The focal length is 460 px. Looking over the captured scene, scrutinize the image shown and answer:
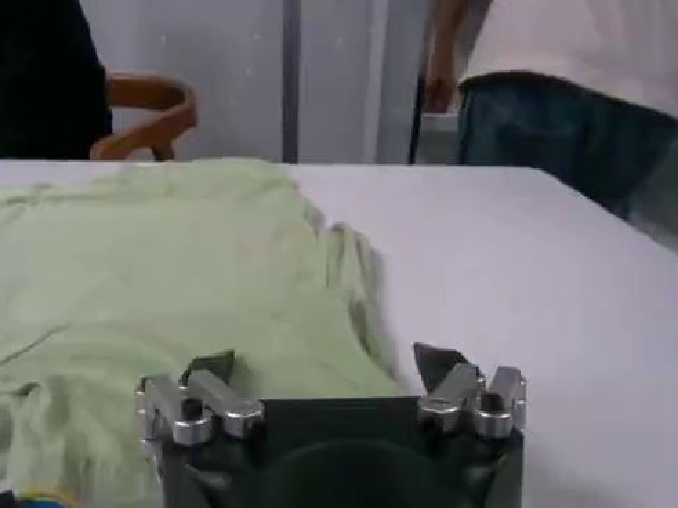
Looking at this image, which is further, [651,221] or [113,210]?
[651,221]

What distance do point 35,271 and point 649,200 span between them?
1.79m

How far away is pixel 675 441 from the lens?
22.2 cm

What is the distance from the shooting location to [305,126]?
177.2cm

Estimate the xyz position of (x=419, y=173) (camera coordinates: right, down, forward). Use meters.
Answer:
(0.095, -0.096, 0.554)

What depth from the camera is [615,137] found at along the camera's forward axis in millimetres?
681

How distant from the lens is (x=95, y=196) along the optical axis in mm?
438

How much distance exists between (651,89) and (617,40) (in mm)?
84

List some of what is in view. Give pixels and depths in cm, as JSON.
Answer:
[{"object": "green cloth", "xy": [116, 278], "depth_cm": 31.3}]

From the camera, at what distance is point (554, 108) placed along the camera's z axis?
0.67 m

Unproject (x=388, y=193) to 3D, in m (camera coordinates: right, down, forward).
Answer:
(0.051, -0.063, 0.486)

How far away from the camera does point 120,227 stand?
383 mm

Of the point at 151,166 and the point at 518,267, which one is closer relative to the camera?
the point at 518,267

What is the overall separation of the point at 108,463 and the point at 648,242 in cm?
44.9

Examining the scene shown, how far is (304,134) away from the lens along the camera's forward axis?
178.5 cm

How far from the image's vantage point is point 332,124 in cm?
177.9

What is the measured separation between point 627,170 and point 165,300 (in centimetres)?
70.9
